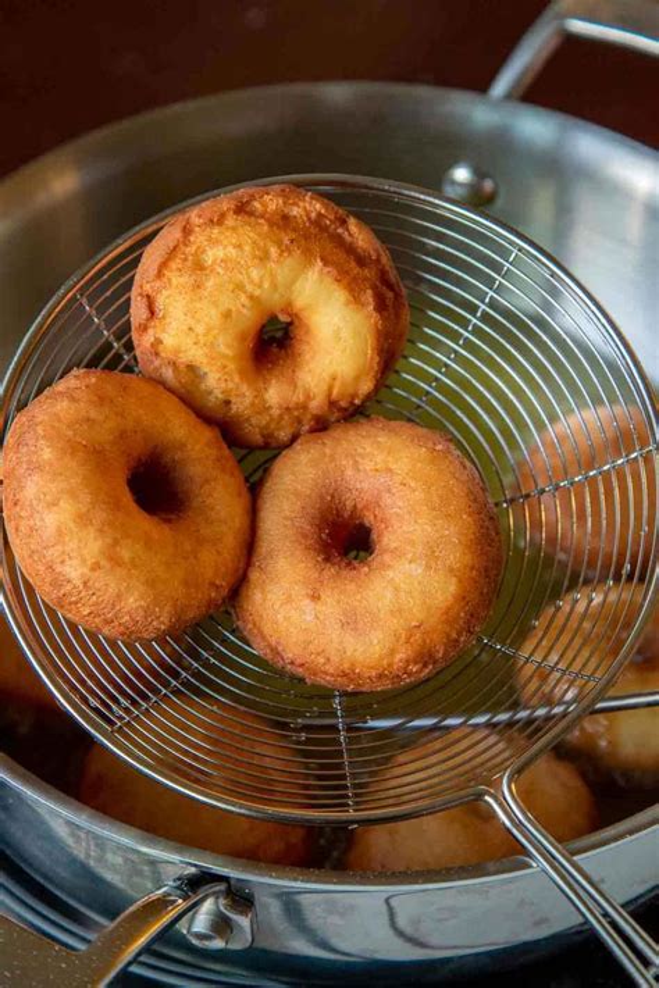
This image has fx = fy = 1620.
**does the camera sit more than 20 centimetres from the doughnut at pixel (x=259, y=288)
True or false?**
true

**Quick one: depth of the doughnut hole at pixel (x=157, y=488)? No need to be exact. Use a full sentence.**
The depth of the doughnut hole at pixel (x=157, y=488) is 50 centimetres.

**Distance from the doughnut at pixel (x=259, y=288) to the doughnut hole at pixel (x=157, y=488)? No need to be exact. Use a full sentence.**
Going straight from the doughnut hole at pixel (x=157, y=488) to the doughnut at pixel (x=259, y=288) covers 7 centimetres.

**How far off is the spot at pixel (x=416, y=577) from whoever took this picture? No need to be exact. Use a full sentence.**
Looking through the camera, the spot at pixel (x=416, y=577) is about 48 centimetres away.

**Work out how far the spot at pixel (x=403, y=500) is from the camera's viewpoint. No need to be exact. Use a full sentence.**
The distance between the lens and the spot at pixel (x=403, y=500) is 49 centimetres.

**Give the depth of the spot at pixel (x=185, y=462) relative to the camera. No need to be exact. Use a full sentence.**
The camera sees the spot at pixel (x=185, y=462) at a depth of 49 centimetres.

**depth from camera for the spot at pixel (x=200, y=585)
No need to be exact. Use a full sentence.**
The estimated depth of the spot at pixel (x=200, y=585) from the camera is 48 centimetres.

